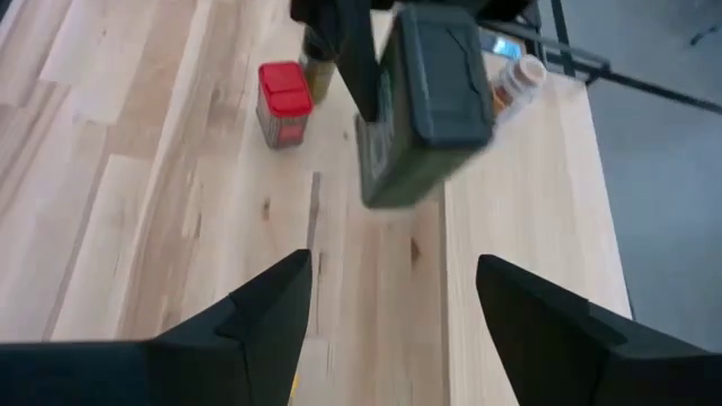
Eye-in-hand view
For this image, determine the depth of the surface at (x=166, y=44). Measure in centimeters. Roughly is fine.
Roughly 45 centimeters from the viewpoint.

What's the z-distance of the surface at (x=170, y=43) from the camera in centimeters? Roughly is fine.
The surface at (x=170, y=43) sits about 46 centimeters away.

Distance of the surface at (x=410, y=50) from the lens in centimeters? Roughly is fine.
Maybe 13 centimeters.

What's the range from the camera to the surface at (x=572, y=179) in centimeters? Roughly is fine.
It's 38 centimeters away.

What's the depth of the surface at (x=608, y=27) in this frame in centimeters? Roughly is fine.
I'd estimate 209 centimeters.

